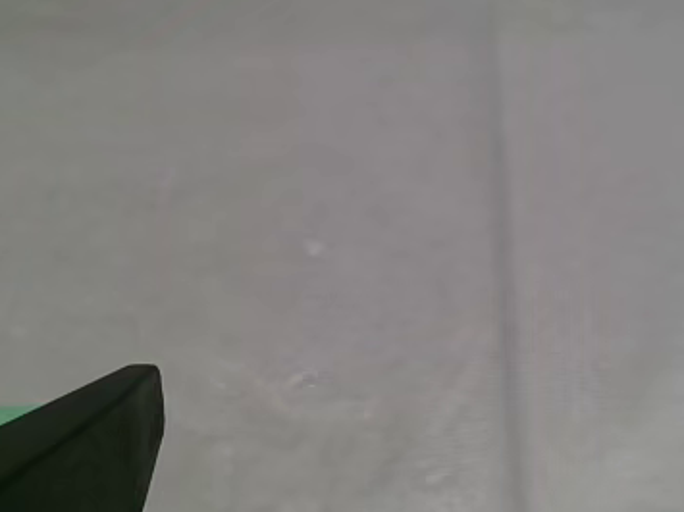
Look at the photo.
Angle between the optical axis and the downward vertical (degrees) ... 2
